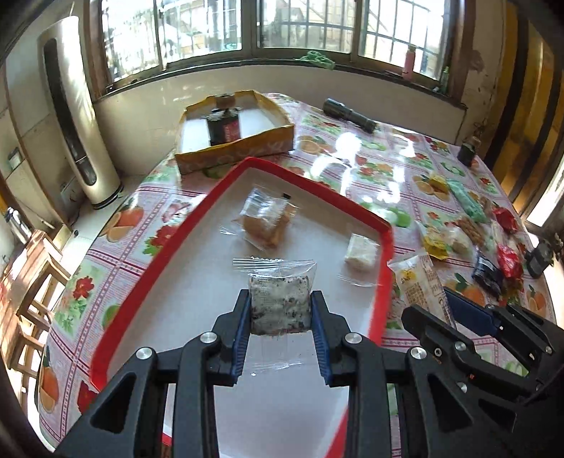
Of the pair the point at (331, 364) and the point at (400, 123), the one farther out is the point at (400, 123).
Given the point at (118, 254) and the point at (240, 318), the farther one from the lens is the point at (118, 254).
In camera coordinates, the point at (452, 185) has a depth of 35 centimetres.
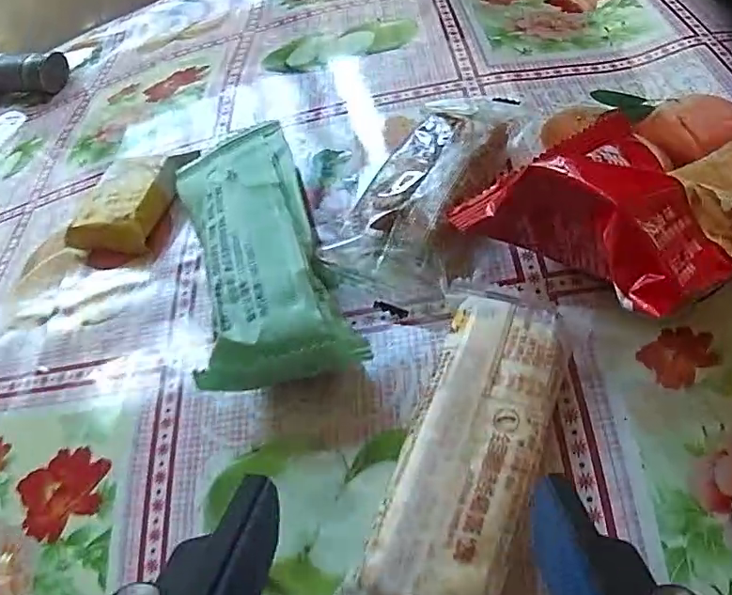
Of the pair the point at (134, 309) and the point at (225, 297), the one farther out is the point at (134, 309).
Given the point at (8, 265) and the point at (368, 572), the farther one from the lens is the point at (8, 265).
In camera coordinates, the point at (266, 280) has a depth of 16 centimetres.
